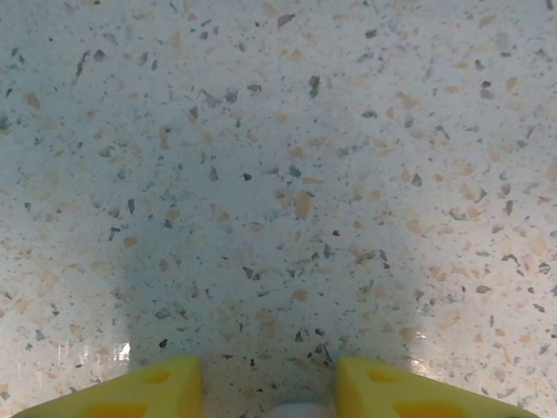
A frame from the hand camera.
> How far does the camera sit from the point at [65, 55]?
3.3 inches
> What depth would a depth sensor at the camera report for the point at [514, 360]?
3.7 inches
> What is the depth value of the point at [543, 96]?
3.4 inches
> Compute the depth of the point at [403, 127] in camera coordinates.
3.4 inches
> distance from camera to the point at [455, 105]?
3.4 inches
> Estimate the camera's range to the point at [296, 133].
3.4 inches
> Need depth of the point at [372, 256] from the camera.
3.5 inches
